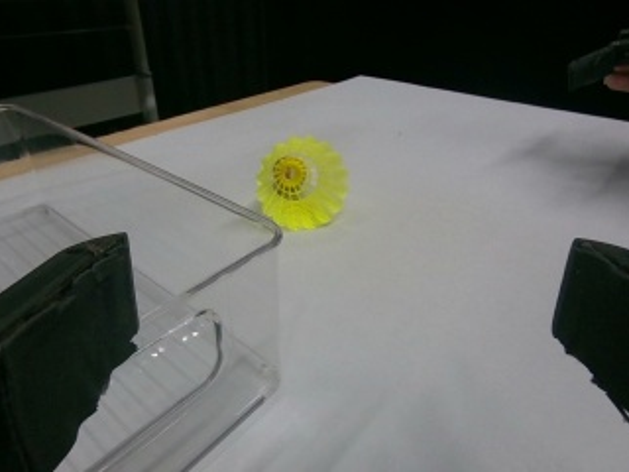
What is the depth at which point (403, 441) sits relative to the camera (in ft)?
0.557

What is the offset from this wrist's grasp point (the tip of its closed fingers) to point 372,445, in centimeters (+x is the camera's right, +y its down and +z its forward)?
(1.6, 7.5, 5.4)

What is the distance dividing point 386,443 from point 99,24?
5.900 feet

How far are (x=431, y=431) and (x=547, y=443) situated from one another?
0.151ft

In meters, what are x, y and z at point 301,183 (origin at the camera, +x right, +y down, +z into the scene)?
(-0.009, -0.037, 0.306)

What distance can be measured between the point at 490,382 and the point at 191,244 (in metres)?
0.150

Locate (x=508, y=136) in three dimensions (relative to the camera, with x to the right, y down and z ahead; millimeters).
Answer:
(216, -111, 480)

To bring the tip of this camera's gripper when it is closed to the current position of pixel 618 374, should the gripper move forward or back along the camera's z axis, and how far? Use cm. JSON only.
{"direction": "back", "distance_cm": 3.7}

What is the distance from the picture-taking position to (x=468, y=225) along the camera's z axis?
316mm

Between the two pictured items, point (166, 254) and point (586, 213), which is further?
point (586, 213)

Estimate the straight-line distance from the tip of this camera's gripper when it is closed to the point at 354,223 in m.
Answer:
0.201

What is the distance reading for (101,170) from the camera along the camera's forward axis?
0.731ft

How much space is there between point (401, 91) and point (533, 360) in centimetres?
51.5

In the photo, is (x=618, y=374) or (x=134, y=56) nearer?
(x=618, y=374)

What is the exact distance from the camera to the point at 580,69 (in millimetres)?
380

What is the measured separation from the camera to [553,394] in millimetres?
192

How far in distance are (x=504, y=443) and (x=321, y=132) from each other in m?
0.373

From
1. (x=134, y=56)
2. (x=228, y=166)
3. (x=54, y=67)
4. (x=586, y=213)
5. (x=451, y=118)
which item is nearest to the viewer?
(x=586, y=213)

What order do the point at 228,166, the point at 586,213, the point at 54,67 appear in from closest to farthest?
the point at 586,213
the point at 228,166
the point at 54,67

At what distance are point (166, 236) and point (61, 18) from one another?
1640 millimetres

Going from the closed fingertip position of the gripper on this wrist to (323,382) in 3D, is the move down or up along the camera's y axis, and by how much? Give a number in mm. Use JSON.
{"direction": "down", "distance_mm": 59}

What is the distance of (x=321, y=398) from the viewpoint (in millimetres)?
185

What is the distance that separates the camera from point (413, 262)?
274mm

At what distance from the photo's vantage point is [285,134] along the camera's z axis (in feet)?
1.535

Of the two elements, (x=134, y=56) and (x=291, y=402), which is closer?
(x=291, y=402)

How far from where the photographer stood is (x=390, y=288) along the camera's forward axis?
0.824ft

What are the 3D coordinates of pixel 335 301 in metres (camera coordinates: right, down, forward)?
(0.012, 0.037, 0.239)
